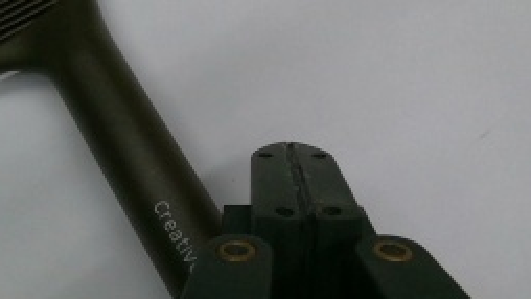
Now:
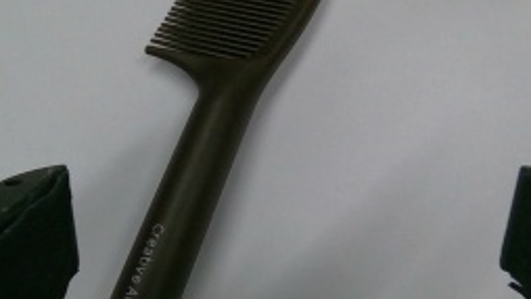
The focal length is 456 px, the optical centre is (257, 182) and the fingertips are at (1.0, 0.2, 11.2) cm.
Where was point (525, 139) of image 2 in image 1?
[467, 140]
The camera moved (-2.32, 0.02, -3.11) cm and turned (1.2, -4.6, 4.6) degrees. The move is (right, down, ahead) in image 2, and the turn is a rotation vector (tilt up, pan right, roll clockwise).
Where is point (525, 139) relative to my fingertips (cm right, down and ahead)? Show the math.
Match in image 1: (467, 140)
Lens distortion: small, but the point shifts too little to triangulate reliably
Depth ~ 15.4 cm
Right of the camera ~ 9.2 cm
Down from the camera ~ -1.5 cm
From the fingertips = (right, down, depth) - fingertips = (9.2, -1.5, 15.4) - (1.0, 0.2, 11.2) = (8.2, -1.7, 4.2) cm
Between the fingers? no
